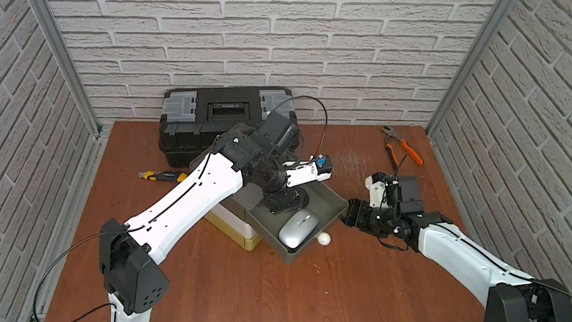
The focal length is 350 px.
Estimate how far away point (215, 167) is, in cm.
53.6
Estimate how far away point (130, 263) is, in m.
0.454
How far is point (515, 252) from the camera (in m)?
0.876
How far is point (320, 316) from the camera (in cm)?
84.5
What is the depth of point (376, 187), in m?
0.837
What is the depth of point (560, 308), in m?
0.438
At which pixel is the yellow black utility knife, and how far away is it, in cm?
(151, 175), 108.7 cm
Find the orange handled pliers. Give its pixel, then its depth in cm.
(389, 136), 120.7 cm
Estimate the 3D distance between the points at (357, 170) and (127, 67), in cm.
79.1
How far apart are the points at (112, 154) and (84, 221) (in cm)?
25.4
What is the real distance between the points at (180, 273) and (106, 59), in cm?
66.6
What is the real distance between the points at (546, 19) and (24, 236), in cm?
133.7
